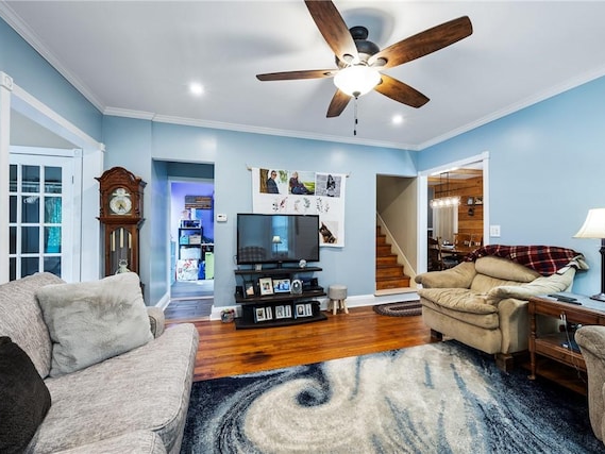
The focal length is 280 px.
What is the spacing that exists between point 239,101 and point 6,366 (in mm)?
2680

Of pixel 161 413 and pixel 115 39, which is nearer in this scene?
pixel 161 413

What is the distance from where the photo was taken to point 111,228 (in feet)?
10.2

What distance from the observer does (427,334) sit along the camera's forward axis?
118 inches

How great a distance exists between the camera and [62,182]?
10.0 ft

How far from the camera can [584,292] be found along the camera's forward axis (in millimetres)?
2333

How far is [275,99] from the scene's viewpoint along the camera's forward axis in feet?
9.44

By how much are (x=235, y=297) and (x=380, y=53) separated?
289cm

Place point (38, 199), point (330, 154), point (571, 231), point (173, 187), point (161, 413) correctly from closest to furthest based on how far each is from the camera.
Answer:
1. point (161, 413)
2. point (571, 231)
3. point (38, 199)
4. point (330, 154)
5. point (173, 187)

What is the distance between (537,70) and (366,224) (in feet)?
8.28

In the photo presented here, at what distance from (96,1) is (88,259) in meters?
2.40

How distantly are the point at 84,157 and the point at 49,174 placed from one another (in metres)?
0.38

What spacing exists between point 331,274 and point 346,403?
2251 mm

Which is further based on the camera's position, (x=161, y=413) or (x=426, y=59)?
(x=426, y=59)

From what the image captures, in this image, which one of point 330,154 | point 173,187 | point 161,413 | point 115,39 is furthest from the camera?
point 173,187

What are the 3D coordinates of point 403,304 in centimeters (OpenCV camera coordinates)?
(155, 119, 418)

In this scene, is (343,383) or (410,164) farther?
(410,164)

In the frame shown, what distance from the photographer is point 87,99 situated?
285 cm

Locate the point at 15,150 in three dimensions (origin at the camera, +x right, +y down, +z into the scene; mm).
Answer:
(-2944, -787, 2988)

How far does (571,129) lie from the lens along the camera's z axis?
7.96 feet

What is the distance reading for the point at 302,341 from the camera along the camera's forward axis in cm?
287

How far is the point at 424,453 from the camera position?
1.39 metres

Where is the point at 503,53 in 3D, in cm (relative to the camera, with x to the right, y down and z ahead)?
(153, -131, 204)
